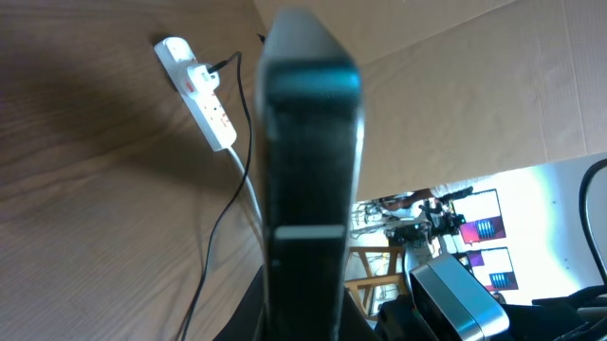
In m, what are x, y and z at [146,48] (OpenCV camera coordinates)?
(-0.258, -0.198, 0.495)

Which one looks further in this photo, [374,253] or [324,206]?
[374,253]

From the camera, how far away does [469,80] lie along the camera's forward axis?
2.493ft

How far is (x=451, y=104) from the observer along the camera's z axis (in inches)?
31.49

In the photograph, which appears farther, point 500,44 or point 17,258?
point 500,44

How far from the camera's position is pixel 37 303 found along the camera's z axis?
303mm

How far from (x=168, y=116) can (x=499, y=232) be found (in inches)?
113.85

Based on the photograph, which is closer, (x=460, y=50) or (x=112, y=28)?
(x=112, y=28)

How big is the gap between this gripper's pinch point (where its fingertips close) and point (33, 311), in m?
0.352

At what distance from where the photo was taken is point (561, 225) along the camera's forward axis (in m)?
3.489

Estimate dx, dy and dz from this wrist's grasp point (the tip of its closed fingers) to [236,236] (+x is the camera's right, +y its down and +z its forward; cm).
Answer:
(-12.7, 8.8, 47.6)

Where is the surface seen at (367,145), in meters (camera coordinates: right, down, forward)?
(0.186, -0.077, 0.933)

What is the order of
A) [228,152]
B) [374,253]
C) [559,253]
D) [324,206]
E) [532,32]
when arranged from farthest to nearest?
[559,253], [374,253], [532,32], [228,152], [324,206]

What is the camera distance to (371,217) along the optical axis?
140.45 inches

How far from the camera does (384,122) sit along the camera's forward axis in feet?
2.908

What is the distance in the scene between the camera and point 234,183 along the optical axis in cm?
60.1

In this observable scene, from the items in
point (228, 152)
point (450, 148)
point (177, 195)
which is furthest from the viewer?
point (450, 148)

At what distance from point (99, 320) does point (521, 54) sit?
0.918 meters

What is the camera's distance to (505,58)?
0.712 meters

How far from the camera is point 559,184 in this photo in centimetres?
338.1

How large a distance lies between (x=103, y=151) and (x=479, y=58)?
2.604ft

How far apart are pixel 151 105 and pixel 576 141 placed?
918mm

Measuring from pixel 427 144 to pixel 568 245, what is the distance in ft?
12.823

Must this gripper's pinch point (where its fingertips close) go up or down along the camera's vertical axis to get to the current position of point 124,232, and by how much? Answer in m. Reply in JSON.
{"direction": "down", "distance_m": 0.046}

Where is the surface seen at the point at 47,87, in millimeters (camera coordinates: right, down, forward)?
(-302, -98, 357)

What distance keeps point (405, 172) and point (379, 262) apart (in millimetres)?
1687

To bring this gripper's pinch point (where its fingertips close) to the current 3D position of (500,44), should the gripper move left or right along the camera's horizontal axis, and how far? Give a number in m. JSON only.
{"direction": "right", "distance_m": 0.450}
